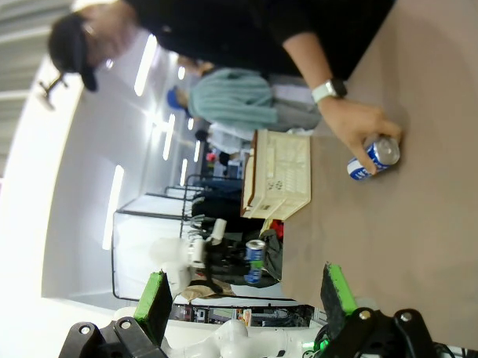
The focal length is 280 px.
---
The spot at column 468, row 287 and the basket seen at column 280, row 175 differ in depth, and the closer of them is the spot at column 468, row 287.
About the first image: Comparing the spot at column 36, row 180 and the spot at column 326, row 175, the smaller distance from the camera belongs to the spot at column 326, row 175.
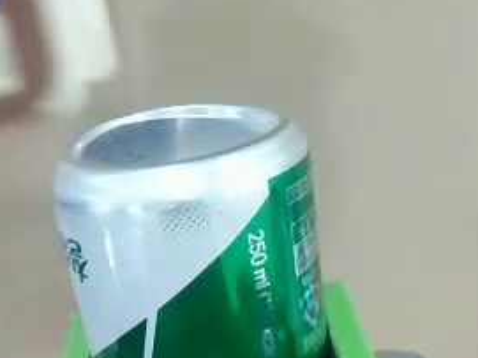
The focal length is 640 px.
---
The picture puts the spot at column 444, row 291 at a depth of 1.5 feet.
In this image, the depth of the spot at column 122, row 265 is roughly 0.4 feet.
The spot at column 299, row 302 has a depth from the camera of 0.4 feet.
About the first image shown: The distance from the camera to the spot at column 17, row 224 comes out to 5.7 feet.
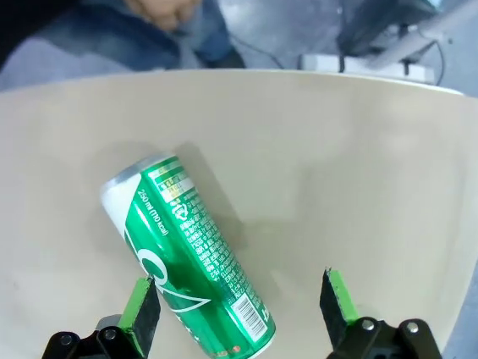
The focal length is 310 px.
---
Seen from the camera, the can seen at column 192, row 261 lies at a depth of 0.5 feet.
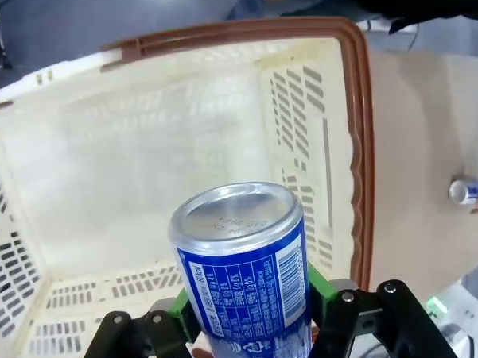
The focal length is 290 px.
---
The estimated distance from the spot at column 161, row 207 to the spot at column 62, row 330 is 0.7 feet.
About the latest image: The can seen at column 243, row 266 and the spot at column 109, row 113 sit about 1.0 feet from each other.
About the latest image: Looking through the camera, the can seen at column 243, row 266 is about 0.3 feet away.
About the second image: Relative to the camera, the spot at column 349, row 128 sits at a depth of 1.4 feet.
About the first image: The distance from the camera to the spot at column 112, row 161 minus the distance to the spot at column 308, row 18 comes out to 6.9 feet.
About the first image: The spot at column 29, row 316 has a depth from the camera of 5.0 feet.
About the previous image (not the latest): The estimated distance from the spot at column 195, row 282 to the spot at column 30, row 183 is 0.6 feet.
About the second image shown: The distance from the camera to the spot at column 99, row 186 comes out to 0.4 feet.
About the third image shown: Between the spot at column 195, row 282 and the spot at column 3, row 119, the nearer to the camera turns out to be the spot at column 195, row 282.
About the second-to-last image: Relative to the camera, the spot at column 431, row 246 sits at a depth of 0.6 feet.
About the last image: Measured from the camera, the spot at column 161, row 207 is 1.2 feet away.
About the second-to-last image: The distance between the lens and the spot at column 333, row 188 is 0.6 feet.
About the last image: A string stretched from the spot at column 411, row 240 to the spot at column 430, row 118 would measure 0.8 feet.
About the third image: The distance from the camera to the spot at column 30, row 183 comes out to 0.7 feet.
